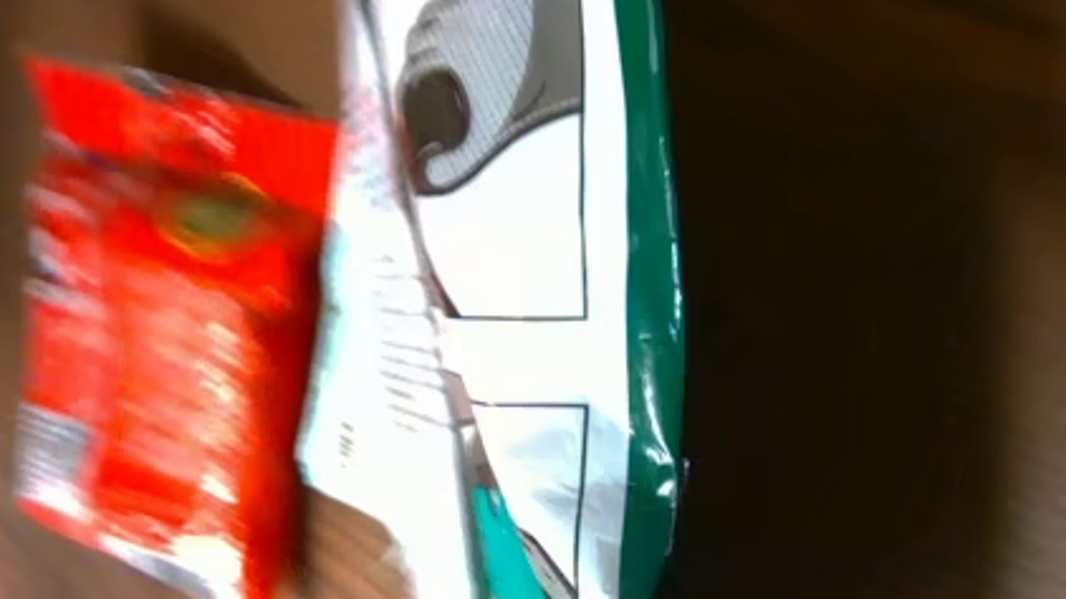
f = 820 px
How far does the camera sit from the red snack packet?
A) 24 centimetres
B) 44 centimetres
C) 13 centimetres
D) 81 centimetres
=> A) 24 centimetres
